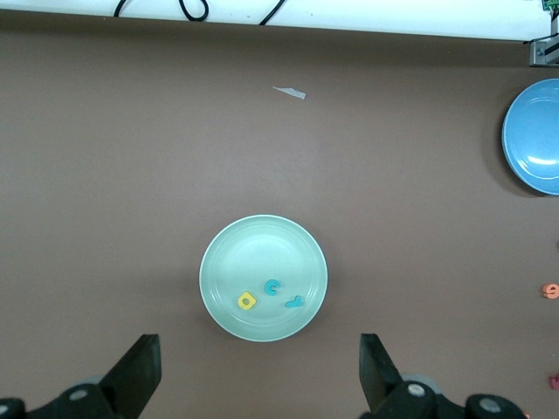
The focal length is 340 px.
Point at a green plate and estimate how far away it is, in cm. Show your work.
Position in the image: (265, 257)
Endpoints: (199, 278), (327, 278)
Size in pixels = 327 - 199 = 128 px
True size ≈ 19.8 cm
Depth = focal length * true size / size in pixels = 340 * 19.8 / 128 = 52.6 cm
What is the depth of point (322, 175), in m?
0.556
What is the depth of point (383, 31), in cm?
56.3
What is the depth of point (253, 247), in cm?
54.4
